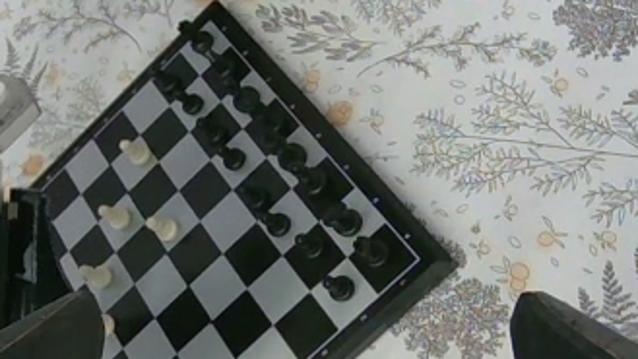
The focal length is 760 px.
Taking min over x of the image's centre point and the white pawn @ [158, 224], which would be picked, the object or the centre? -> the object
To bring the white pawn within the gripper's grasp, should the gripper travel toward the camera image's right side? -> no
